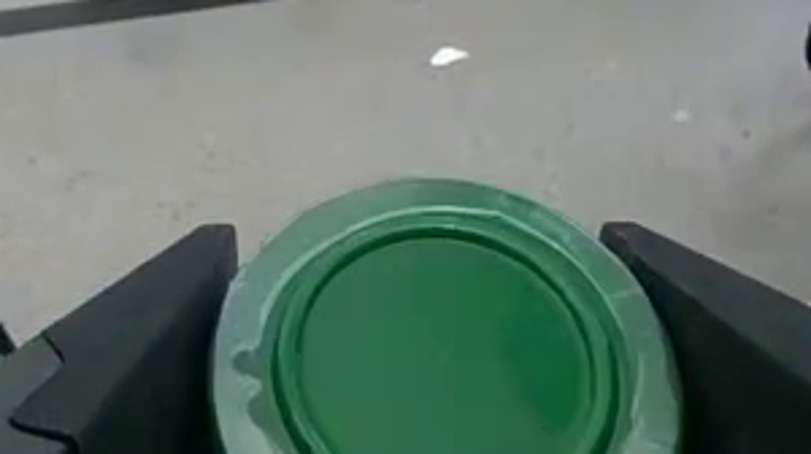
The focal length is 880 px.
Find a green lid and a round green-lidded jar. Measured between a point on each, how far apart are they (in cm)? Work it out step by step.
Green lid: at (441, 339), depth ≈ 8.4 cm
Round green-lidded jar: at (447, 395), depth ≈ 8.0 cm
Offset in the image plane ≈ 0.4 cm
Depth offset = 8.4 - 8.0 = 0.4 cm
Distance = √(offset in the image plane² + depth offset²) = √(0.4² + 0.4²) = 0.6 cm
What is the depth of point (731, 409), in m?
0.077
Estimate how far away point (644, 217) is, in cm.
120.6
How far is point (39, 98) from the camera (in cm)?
143.5
